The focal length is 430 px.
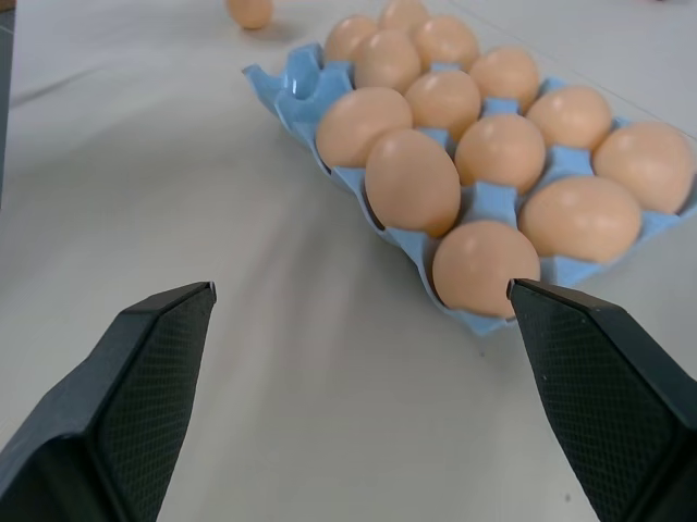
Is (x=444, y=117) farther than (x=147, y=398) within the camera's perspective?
Yes

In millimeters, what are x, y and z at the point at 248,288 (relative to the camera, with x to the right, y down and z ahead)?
(-46, 14, 211)

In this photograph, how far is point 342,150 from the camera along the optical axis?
212mm

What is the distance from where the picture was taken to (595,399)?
0.07m

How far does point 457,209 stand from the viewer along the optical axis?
191mm

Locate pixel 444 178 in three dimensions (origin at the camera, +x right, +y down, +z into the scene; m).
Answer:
(0.044, -0.035, 0.186)

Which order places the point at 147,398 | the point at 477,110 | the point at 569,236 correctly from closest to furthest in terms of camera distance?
the point at 147,398, the point at 569,236, the point at 477,110

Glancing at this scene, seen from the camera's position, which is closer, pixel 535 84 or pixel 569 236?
pixel 569 236

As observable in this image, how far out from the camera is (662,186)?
0.603ft

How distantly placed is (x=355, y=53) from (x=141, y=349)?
26.3cm

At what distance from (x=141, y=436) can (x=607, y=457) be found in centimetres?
7.2

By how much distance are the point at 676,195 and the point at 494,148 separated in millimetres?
81

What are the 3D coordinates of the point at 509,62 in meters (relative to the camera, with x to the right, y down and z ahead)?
(0.094, -0.112, 0.241)

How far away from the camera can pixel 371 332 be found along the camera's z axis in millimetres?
191

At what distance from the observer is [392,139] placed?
7.63 inches

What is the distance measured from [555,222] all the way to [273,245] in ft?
0.44

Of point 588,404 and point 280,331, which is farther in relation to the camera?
point 280,331

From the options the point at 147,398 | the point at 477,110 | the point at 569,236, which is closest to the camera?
the point at 147,398

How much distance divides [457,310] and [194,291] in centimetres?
10.4

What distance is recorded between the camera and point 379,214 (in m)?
0.19

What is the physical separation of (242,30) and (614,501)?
438 mm

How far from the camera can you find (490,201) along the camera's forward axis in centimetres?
18.7

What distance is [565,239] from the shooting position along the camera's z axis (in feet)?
0.56
